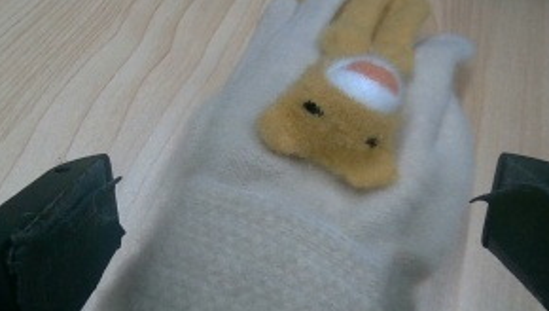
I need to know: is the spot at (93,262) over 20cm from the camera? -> No.
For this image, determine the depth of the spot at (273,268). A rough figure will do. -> Approximately 10cm.
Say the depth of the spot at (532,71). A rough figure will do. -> Approximately 22cm.
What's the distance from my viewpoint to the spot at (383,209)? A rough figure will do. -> Approximately 11cm.
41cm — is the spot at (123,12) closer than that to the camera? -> Yes.
